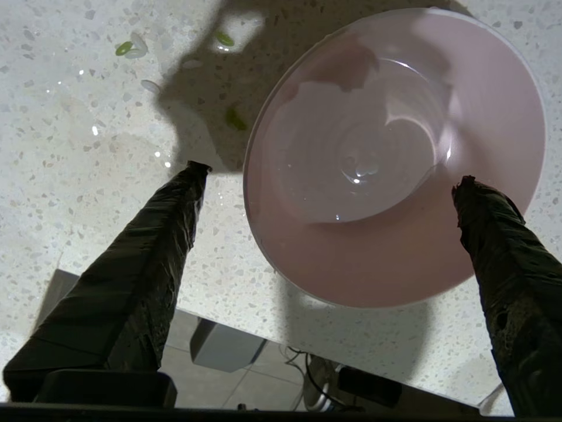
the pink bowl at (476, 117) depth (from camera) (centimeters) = 16
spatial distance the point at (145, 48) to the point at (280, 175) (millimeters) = 81
